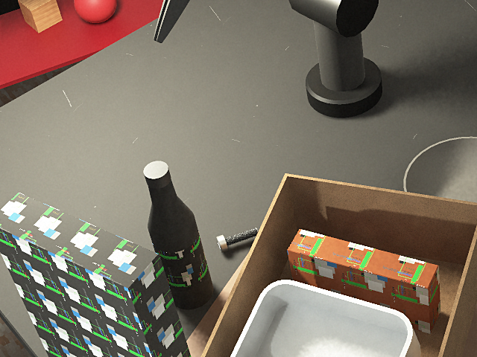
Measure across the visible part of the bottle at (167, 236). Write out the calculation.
Actual size ≈ 5.7 cm
Endpoints: (152, 241), (196, 228)
Size in pixels = √((196 - 152)² + (241 - 228)²) = 46 px
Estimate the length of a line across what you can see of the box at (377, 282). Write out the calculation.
Actual size ≈ 19.4 cm
Endpoints: (288, 256), (440, 301)
Size in pixels = √((440 - 288)² + (301 - 256)²) = 159 px
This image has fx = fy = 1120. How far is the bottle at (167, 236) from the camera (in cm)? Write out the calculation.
Distance = focal length × actual size / size in pixels = 1120 × 5.7 / 46 = 138.8 cm
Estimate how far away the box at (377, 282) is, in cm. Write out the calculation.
Distance = focal length × actual size / size in pixels = 1120 × 19.4 / 159 = 136.7 cm
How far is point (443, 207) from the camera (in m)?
1.39
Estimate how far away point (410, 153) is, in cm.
161.3
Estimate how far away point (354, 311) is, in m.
1.29
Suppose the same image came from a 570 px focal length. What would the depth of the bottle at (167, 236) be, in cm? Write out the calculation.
Distance = focal length × actual size / size in pixels = 570 × 5.7 / 46 = 70.6 cm
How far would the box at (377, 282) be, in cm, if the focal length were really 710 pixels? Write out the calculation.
Distance = focal length × actual size / size in pixels = 710 × 19.4 / 159 = 86.6 cm
